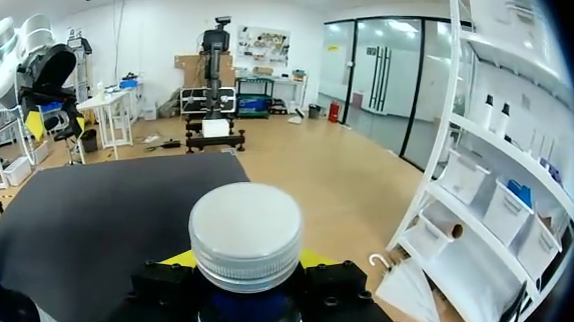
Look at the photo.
How broad is the grey cap? A rough figure will do. Answer: Approximately 40 mm
distance from camera to the grey cap? A rough figure will do. Answer: Approximately 71 mm
